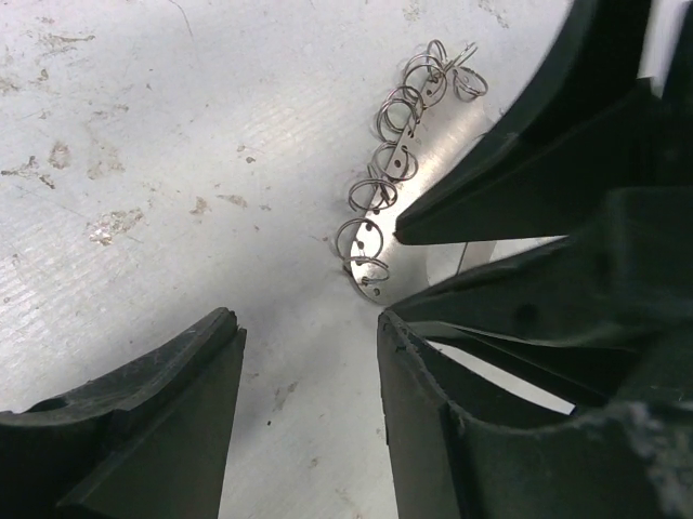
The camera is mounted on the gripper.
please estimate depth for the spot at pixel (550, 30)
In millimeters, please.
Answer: Approximately 337 millimeters.
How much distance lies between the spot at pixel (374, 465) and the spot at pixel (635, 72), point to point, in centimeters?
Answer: Approximately 18.5 centimeters.
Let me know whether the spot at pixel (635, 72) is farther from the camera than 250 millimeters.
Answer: No.
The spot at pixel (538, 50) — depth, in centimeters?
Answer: Approximately 32.7 centimeters.
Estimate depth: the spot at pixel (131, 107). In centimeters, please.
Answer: Approximately 18.8 centimeters.
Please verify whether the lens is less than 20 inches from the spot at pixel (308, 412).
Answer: Yes.
